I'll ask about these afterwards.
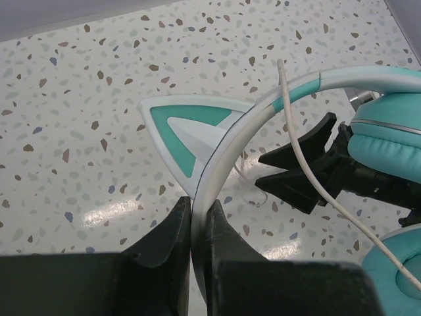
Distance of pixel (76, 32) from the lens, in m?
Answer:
0.556 meters.
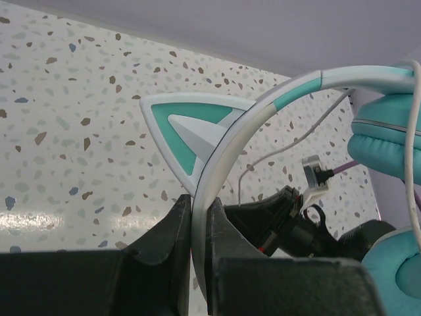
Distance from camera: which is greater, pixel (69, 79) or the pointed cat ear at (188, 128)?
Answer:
Pixel (69, 79).
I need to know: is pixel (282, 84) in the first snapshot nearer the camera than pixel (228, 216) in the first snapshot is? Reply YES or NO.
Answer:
YES.
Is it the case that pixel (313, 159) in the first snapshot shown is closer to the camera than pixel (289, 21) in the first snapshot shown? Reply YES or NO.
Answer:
YES.
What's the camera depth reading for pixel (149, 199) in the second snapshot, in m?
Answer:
0.483 meters.
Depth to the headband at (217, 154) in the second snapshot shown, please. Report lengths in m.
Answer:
0.115 meters.
